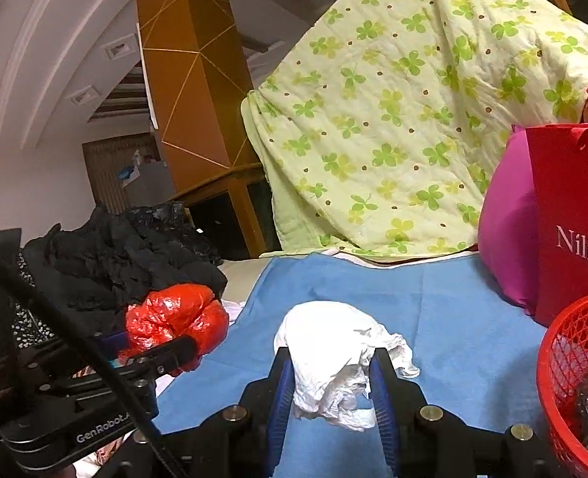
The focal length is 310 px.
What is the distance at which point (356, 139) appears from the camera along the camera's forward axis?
113.8 cm

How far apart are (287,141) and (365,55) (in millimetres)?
491

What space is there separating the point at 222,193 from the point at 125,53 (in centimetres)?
272.1

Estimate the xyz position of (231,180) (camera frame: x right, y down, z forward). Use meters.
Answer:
(-0.262, -0.246, 1.244)

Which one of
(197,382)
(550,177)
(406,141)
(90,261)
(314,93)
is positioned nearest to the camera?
(550,177)

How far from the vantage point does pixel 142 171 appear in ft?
13.268

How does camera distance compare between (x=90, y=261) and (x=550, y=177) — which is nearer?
(x=550, y=177)

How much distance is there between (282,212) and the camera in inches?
54.00

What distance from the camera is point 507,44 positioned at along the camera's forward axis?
1.717ft

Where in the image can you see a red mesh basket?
[566, 355]

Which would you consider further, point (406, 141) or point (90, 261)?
point (406, 141)

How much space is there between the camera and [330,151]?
1181 millimetres

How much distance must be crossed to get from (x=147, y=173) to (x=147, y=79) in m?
3.093

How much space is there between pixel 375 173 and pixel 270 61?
143.92 inches

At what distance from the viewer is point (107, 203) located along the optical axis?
4000mm

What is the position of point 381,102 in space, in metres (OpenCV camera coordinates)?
(0.319, -0.538, 1.061)

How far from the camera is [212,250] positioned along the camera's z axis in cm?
122.6

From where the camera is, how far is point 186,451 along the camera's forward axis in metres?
0.063
